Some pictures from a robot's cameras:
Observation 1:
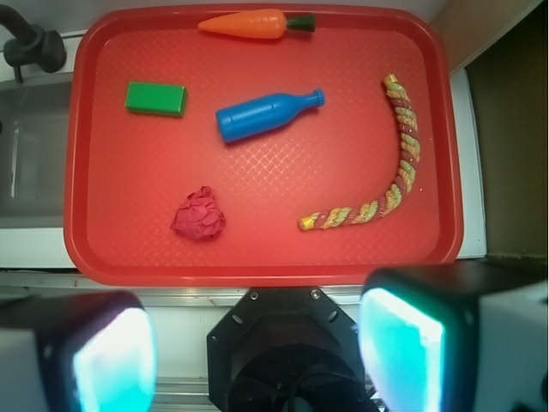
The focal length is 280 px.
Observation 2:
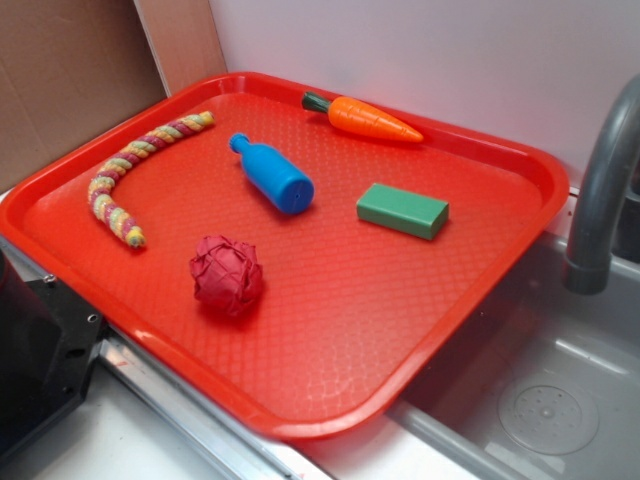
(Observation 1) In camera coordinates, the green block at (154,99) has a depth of 28.3 centimeters.
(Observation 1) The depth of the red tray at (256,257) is 28.4 centimeters.
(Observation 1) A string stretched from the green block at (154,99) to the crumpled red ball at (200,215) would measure 13.4 centimeters.
